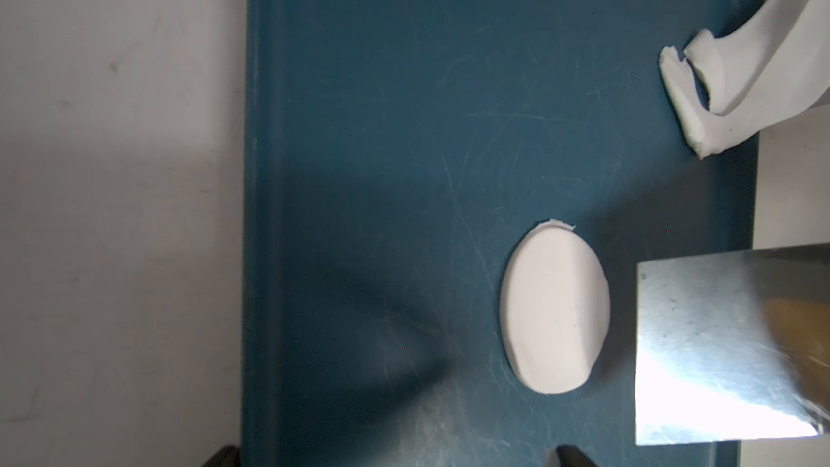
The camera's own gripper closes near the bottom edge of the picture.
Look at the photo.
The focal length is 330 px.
> from the fingertips, is the steel scraper at pixel (754, 339) under 200 millimeters away
Yes
